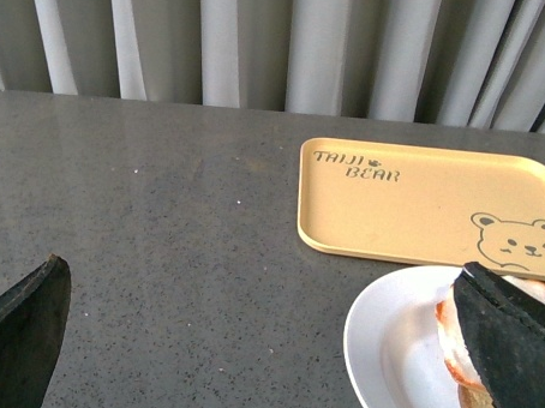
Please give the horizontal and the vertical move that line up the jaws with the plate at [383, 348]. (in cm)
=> right by 12, then down by 22
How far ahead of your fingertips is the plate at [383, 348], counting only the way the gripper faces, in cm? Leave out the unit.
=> 17
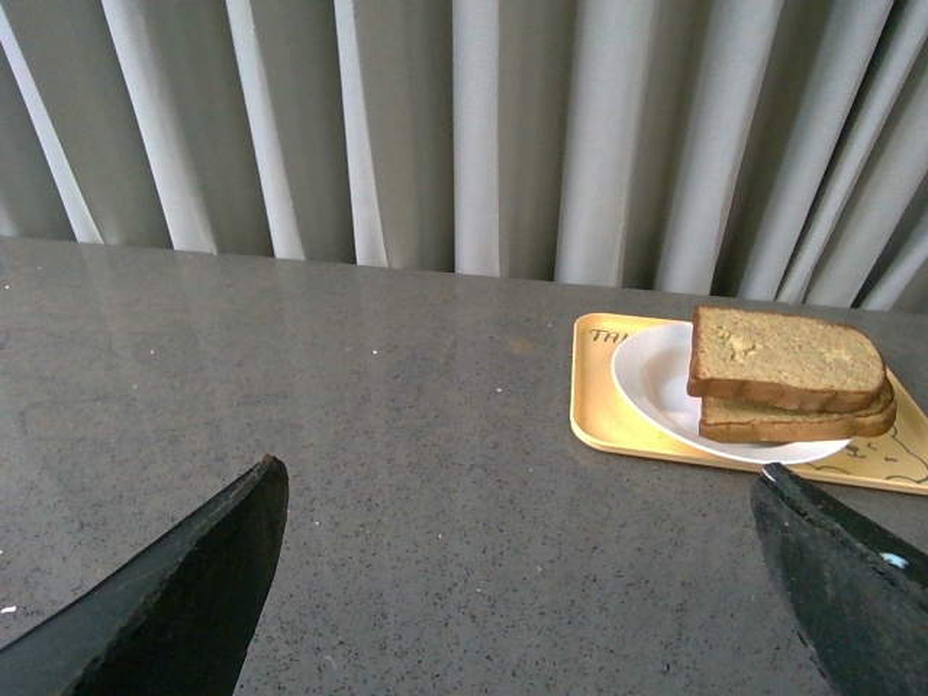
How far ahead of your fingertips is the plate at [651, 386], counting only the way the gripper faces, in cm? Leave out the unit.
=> 36
